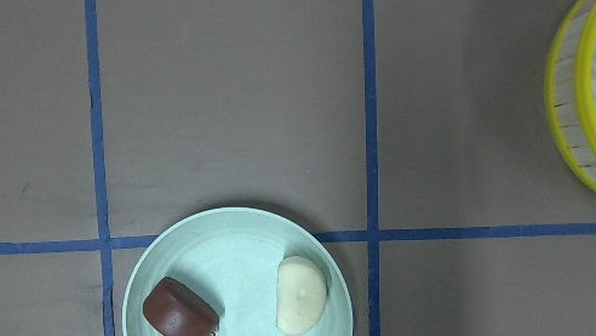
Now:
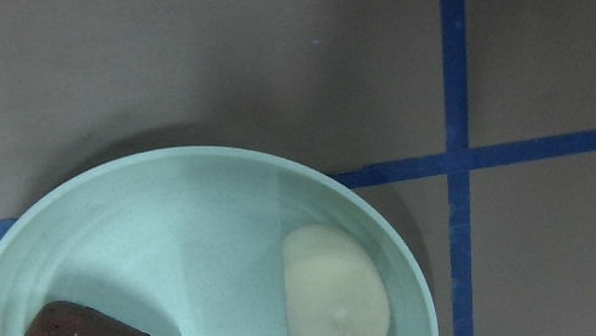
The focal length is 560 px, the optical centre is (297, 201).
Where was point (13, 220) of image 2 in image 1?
[158, 236]
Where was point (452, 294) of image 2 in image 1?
[368, 307]
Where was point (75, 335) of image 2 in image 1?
[177, 290]
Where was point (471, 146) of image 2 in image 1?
[379, 229]
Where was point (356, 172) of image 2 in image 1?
[322, 234]
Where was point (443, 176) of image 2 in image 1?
[365, 242]
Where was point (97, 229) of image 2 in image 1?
[195, 245]
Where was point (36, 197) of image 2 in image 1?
[171, 226]
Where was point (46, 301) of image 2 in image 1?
[164, 277]
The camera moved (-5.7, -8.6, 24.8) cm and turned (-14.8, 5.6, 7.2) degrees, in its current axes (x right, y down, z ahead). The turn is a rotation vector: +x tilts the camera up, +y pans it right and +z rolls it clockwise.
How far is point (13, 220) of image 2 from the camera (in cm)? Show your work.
Match in image 1: (158, 236)
Lens distortion: small
With the camera's turn undone = (158, 236) rotated by (14.8, -5.6, -7.2) degrees = (92, 111)
Disparity in y = 111 − 220 = -109 px
Pixels from centre = 111 − 201 = -90 px
Depth = (focal length × move down − pixels from centre × move ahead) / disparity = (560 × (-8.6) − (-90) × 24.8) / (-109) = (-4816 − (-2232)) / (-109) = -2584 / (-109) = 23.7 cm
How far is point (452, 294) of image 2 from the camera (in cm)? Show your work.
Match in image 1: (368, 307)
Lens distortion: small
With the camera's turn undone = (368, 307) rotated by (14.8, -5.6, -7.2) degrees = (316, 155)
Disparity in y = 155 − 294 = -139 px
Pixels from centre = 155 − 201 = -46 px
Depth = (focal length × move down − pixels from centre × move ahead) / disparity = (560 × (-8.6) − (-46) × 24.8) / (-139) = (-4816 − (-1140.8)) / (-139) = -3675.2 / (-139) = 26.4 cm
